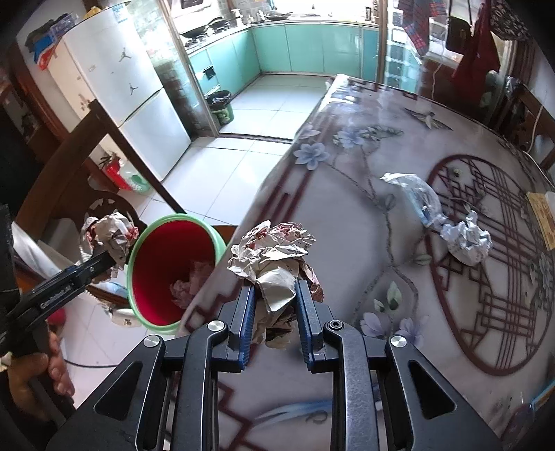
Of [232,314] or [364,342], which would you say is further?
[232,314]

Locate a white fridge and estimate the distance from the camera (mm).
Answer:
[121, 90], 881 mm

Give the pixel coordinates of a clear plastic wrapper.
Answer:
(416,194)

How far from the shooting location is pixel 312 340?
7.0 centimetres

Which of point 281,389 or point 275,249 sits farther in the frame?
point 281,389

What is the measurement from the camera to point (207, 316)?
0.237 metres

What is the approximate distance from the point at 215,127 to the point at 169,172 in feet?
1.800

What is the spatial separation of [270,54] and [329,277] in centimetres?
279.3

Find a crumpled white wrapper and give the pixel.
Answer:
(467, 239)

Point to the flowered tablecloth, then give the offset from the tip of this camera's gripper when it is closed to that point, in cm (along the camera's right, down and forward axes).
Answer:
(347,194), offset (10.4, -8.3, 16.0)

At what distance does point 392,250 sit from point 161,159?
66.31 inches

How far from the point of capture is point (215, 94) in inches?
64.10

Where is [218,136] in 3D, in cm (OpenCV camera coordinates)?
(-47.6, -79.0, 167.9)

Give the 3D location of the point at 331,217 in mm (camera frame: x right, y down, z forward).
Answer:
(77, -14, 276)

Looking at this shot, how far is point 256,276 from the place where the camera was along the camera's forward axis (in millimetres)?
117

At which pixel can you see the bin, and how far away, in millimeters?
[167,264], 489 millimeters

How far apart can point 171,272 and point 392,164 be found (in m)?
0.558

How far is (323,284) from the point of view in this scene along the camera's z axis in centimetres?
23.5

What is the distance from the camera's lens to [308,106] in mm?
1702

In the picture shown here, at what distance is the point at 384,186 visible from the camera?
0.286 meters

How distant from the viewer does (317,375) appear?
186mm

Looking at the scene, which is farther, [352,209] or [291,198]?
[291,198]
